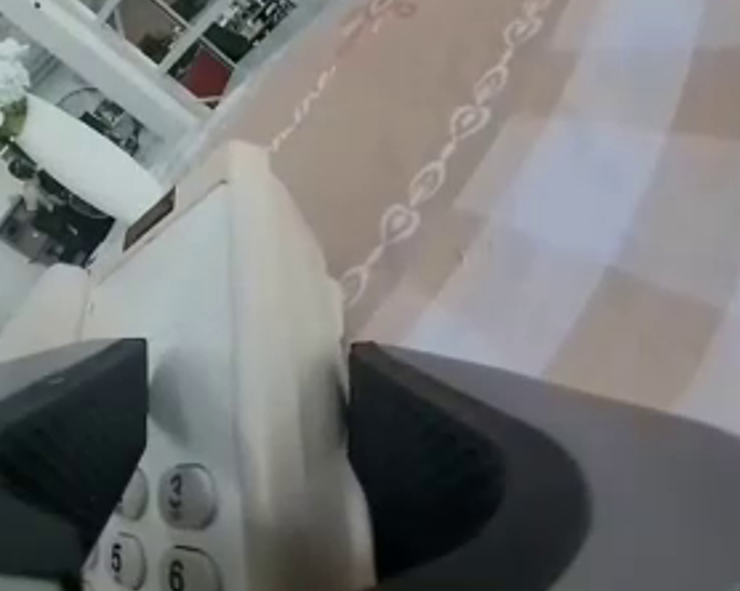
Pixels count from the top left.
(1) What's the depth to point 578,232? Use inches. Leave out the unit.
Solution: 4.5
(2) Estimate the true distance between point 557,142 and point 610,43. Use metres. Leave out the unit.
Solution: 0.044
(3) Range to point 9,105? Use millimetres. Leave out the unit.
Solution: 245
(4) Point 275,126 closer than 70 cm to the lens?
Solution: yep
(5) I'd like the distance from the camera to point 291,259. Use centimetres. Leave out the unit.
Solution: 11.3
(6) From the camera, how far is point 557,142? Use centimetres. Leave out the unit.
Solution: 12.7
